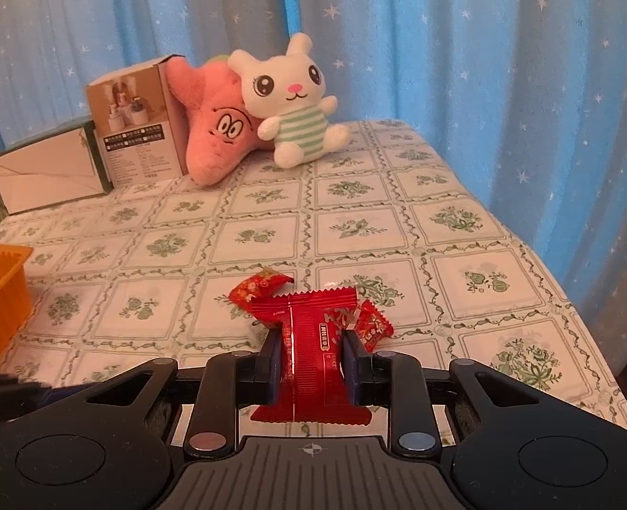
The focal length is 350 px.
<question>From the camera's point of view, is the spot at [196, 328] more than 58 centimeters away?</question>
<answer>No.</answer>
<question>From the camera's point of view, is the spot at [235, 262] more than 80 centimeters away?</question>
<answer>No.</answer>
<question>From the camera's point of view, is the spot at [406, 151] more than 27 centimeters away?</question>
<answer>Yes.</answer>
